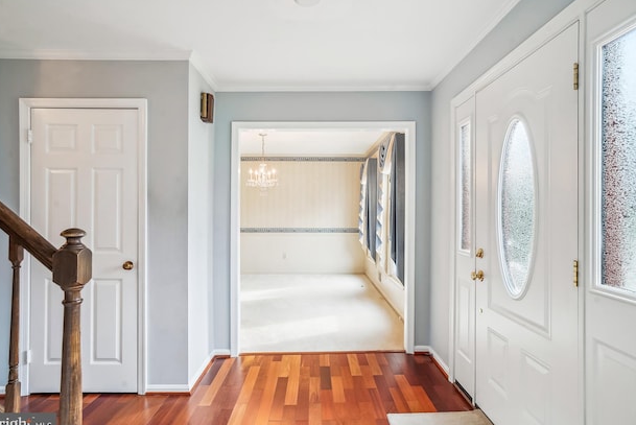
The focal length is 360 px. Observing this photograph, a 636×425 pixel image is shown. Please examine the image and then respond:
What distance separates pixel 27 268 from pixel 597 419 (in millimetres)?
3484

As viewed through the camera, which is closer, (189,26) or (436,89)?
(189,26)

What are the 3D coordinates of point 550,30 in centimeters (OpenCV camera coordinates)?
(108, -84, 167)

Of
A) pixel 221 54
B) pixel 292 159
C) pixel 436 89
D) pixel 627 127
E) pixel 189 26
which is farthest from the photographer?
pixel 292 159

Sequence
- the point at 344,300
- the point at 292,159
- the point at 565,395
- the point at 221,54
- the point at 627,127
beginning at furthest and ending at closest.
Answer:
the point at 292,159
the point at 344,300
the point at 221,54
the point at 565,395
the point at 627,127

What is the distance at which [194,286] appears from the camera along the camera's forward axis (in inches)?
112

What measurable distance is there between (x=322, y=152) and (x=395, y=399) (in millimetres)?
5518

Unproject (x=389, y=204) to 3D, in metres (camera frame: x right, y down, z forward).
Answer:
(0.92, -0.11, 4.64)

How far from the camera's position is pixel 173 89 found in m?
2.67

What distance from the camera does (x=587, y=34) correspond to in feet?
4.74

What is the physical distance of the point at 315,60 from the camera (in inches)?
109

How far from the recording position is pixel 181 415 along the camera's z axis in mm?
2384

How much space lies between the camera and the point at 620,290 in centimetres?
130

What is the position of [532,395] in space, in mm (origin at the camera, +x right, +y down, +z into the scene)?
(1102, 941, 1843)

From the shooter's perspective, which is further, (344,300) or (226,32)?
(344,300)

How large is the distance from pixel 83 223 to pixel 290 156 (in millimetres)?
5229

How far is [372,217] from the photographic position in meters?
6.18

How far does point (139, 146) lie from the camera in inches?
104

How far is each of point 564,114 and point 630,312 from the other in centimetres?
85

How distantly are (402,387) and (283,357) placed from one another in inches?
44.7

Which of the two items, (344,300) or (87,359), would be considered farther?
(344,300)

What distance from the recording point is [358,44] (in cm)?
253

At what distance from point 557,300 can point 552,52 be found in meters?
1.14
